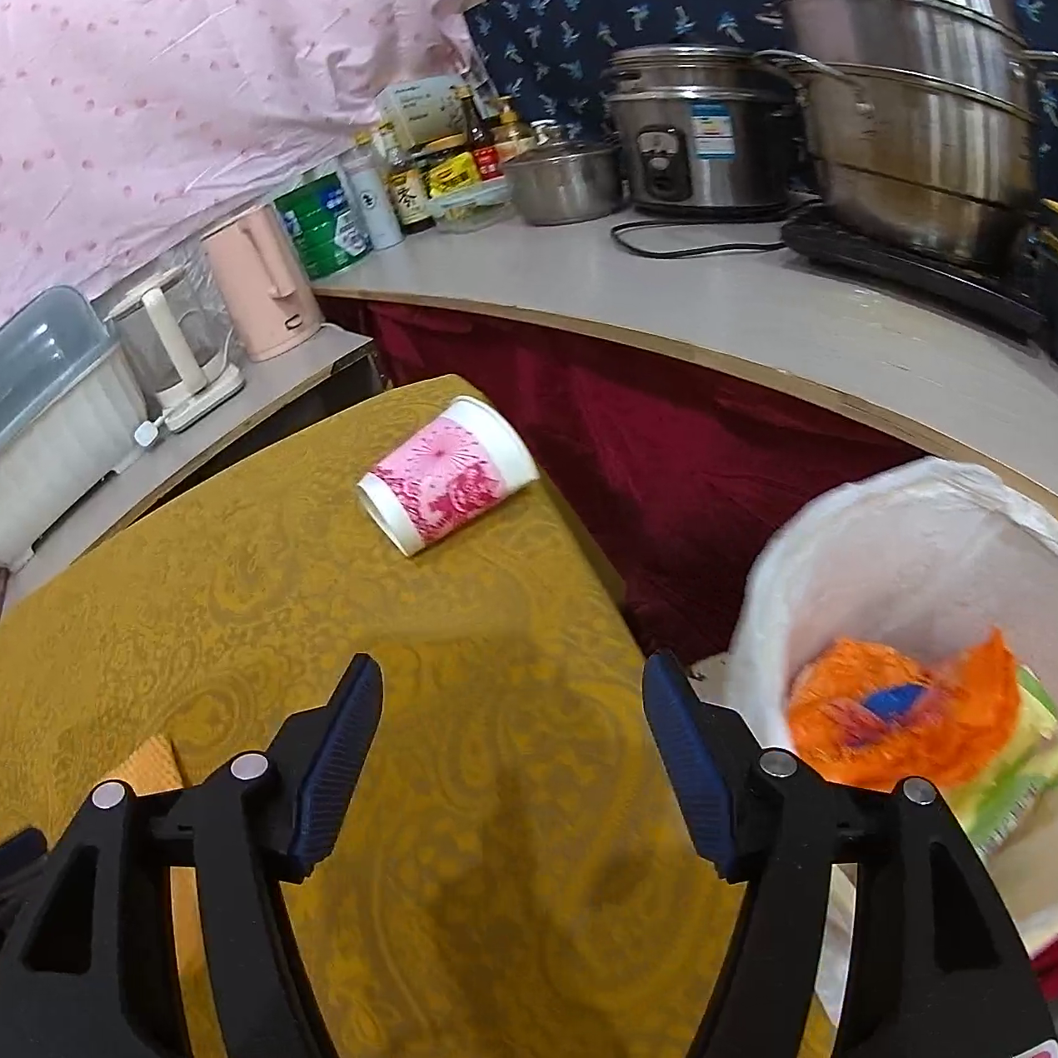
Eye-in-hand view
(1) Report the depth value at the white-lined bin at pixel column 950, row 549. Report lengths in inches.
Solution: Roughly 9.0 inches.
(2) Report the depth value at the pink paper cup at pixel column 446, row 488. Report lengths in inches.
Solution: Roughly 10.8 inches.
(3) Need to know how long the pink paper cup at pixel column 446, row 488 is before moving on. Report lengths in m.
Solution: Somewhere around 0.091 meters.
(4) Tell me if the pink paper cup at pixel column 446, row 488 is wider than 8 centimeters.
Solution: No.
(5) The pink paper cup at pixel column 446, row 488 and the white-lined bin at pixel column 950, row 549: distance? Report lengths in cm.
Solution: My estimate is 30.6 centimeters.
